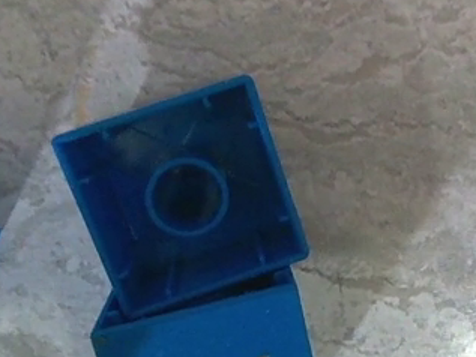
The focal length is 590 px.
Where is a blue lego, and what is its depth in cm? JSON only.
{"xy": [177, 185], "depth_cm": 9.7}
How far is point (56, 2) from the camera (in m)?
0.105
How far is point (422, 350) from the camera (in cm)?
13.2
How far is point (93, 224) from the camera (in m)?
0.091
